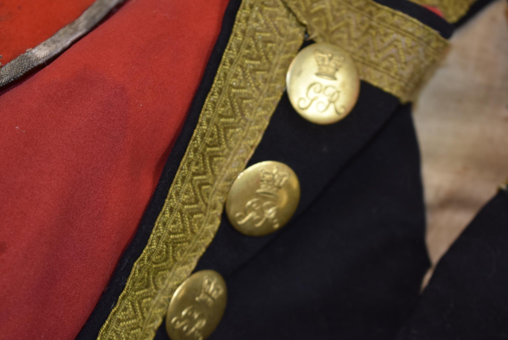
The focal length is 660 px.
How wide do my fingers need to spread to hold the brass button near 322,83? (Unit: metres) 0.024 m.
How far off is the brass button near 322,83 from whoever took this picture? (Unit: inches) 7.7 in.
